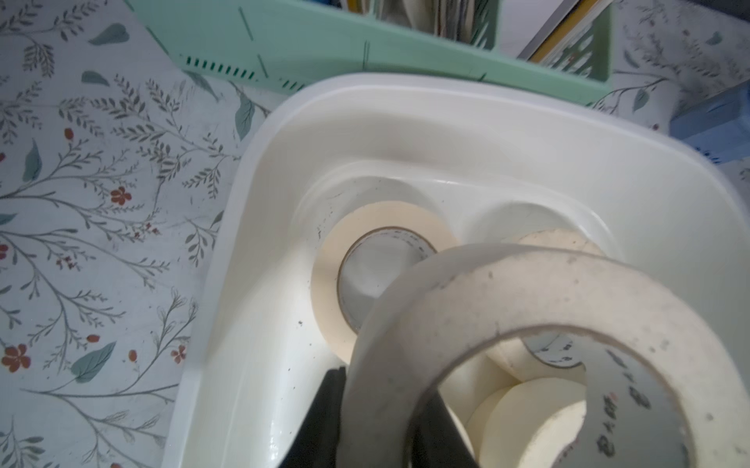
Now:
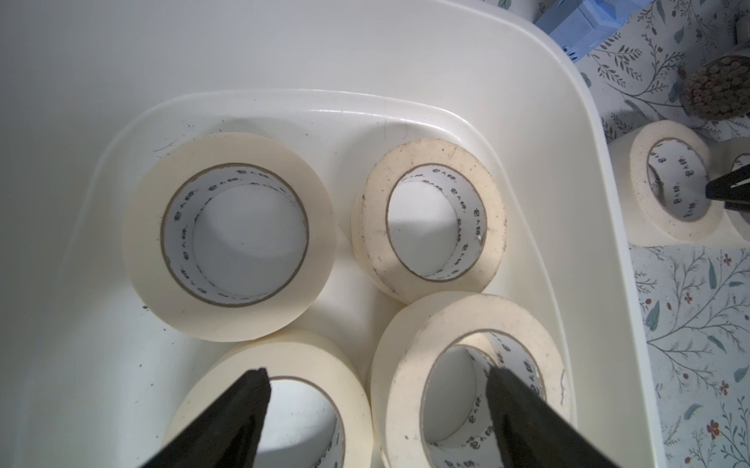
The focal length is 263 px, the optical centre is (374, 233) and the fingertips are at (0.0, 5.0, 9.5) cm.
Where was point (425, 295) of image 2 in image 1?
[541, 377]
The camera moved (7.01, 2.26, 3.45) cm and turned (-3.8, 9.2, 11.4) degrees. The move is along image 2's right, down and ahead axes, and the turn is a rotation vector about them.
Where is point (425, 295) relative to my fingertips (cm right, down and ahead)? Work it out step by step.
Same point in image 1: (541, 377)
Lens distortion: small
Corrected for the turn = (541, 377) rotated by (3.8, -9.2, -11.4) degrees = (503, 317)
Shift in x = 503 - 425 = 78 px
Pixels from centre = 503 - 374 = 129 px
Depth = (focal length × move right - pixels from centre × move ahead) / shift = (263 × 7.01 - 129 × 3.45) / 78 = (1843.63 - 445.05) / 78 = 1398.58 / 78 = 17.9 cm
Right of the camera ≈ 3.5 cm
Down from the camera ≈ 4.0 cm
Offset = (right, down, depth) - fingertips = (3.5, 4.0, 17.9) - (0.0, 5.0, 9.5) = (3.5, -1.0, 8.4) cm
Between the fingers? no
